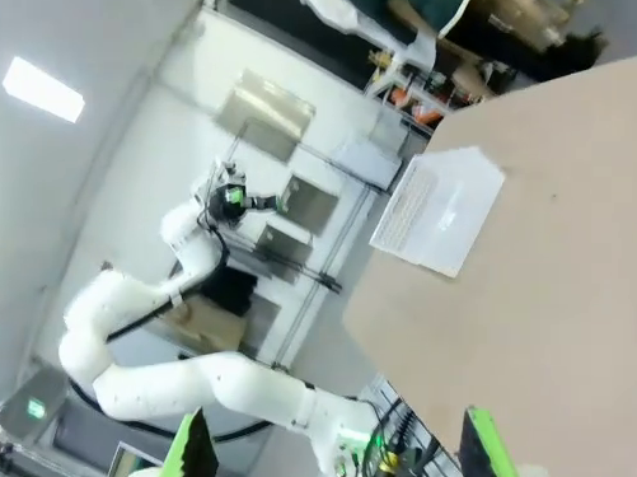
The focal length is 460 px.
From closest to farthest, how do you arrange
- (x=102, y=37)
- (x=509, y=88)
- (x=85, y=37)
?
(x=85, y=37)
(x=102, y=37)
(x=509, y=88)

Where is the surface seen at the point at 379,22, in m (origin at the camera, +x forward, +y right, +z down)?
(1.933, 0.269, -0.986)

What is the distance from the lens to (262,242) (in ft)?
13.407

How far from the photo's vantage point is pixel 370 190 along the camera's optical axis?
13.971 ft

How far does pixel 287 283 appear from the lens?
4.183 m

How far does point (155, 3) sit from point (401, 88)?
192.5 cm

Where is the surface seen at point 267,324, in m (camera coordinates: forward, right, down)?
(4.173, -0.470, 0.789)

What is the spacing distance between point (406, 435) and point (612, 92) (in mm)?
717

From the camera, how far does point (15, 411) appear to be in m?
3.173

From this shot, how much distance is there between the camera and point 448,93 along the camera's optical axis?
9.834 feet

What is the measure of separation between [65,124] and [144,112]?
123.6 centimetres

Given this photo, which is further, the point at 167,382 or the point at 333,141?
the point at 333,141

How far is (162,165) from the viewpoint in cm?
386.8

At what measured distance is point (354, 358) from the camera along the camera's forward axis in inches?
120.01

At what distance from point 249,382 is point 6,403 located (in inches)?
143.12

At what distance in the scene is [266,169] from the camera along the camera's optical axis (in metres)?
4.067

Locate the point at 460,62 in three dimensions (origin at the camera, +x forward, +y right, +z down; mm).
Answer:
(2298, 757, -959)

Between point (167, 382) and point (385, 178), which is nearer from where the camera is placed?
point (167, 382)

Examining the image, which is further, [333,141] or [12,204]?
[333,141]

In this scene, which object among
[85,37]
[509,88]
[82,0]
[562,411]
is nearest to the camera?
[562,411]

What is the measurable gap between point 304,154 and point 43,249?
2376mm

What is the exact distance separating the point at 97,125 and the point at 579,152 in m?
3.413

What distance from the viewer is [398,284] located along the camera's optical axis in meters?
0.912
